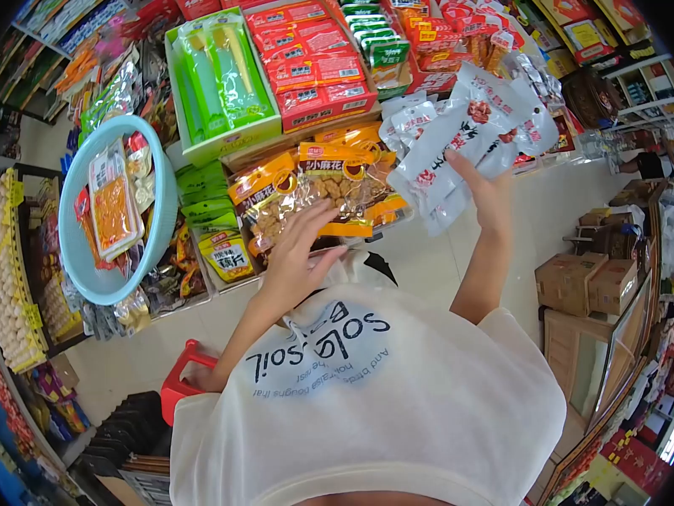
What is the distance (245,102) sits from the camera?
1.089ft

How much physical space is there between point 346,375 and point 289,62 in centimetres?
41.9

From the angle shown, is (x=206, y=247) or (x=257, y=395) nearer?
(x=257, y=395)

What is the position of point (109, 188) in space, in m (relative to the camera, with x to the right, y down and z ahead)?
(-0.391, -0.118, 0.310)

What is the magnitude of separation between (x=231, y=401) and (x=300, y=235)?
212 mm

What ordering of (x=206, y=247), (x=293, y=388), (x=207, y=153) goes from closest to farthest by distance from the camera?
(x=293, y=388) → (x=207, y=153) → (x=206, y=247)

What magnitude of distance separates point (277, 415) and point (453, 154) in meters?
0.332

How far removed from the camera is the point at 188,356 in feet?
4.300

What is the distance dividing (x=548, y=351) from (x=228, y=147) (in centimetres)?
262.1

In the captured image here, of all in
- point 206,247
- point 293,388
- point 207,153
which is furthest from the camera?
point 206,247

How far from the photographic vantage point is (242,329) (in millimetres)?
348

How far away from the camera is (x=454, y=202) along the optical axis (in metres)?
0.316

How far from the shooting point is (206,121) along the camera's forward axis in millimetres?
329

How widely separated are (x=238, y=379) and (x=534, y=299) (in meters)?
2.322

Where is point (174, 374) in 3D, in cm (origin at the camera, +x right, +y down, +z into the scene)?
(-95.0, 70.6, 118.5)

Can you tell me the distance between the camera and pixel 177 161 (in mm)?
383

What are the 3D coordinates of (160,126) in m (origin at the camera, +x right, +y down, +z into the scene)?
(-0.358, -0.264, 0.396)

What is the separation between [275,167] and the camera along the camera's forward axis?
1.388 ft

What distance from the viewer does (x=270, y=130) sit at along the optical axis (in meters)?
0.345

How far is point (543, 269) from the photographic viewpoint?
158.2 centimetres

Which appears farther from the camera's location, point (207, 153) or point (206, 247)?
point (206, 247)

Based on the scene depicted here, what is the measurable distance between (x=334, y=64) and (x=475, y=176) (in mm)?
268
